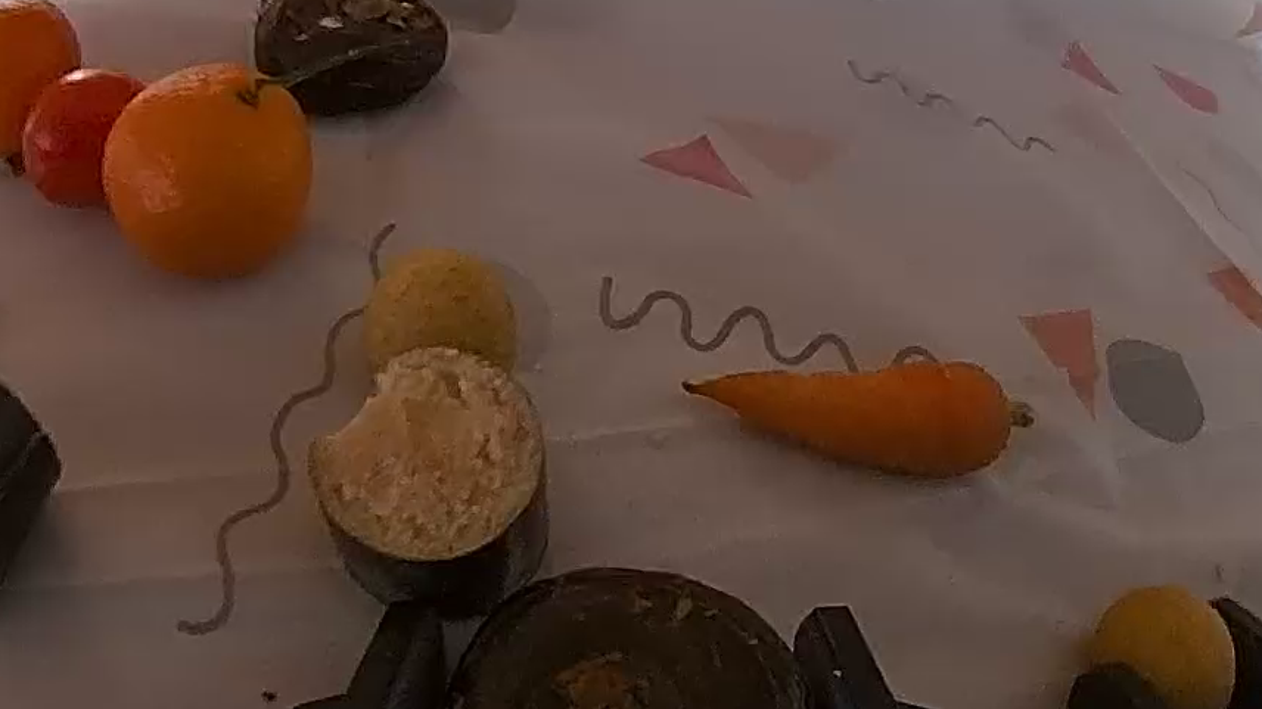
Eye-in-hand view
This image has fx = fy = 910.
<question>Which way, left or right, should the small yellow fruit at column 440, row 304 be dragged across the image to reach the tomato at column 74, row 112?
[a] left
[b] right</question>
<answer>[a] left</answer>
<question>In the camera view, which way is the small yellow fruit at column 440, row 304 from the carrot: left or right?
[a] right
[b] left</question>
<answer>[b] left</answer>
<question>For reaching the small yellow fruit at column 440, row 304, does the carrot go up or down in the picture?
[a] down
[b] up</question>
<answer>[b] up</answer>
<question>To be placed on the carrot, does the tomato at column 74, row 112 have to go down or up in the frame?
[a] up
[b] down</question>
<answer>[b] down</answer>
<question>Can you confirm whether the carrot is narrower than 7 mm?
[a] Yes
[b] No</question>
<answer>[b] No</answer>
